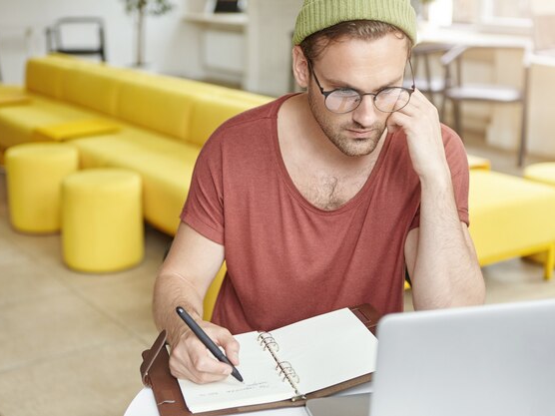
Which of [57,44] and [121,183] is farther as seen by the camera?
[57,44]

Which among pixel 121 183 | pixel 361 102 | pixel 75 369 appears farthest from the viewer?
pixel 121 183

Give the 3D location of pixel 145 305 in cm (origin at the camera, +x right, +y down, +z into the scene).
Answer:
(-60, 44, 357)

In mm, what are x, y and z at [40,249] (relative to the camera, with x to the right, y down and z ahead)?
(-1304, 231, 4341)

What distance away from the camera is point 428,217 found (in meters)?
1.52

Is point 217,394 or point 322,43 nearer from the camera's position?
point 217,394

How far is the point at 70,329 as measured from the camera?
3.34 m

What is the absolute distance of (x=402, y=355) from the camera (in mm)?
872

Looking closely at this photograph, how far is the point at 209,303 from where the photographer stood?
127 inches

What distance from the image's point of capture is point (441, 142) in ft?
5.09

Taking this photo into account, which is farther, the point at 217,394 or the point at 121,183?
the point at 121,183

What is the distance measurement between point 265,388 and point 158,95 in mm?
4276

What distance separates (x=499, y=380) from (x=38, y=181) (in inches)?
156

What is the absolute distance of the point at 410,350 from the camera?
2.85ft

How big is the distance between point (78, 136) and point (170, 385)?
4.21 meters

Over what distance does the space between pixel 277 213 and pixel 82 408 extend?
4.67ft

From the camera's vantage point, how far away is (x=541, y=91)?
6384 mm

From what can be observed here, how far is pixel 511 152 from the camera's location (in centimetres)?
659

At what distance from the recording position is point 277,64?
9.99m

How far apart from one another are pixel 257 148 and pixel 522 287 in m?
2.48

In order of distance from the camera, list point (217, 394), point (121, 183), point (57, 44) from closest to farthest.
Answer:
point (217, 394), point (121, 183), point (57, 44)

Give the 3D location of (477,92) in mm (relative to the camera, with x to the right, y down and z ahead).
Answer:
(1525, -883, 6053)

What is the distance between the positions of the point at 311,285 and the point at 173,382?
1.54 ft
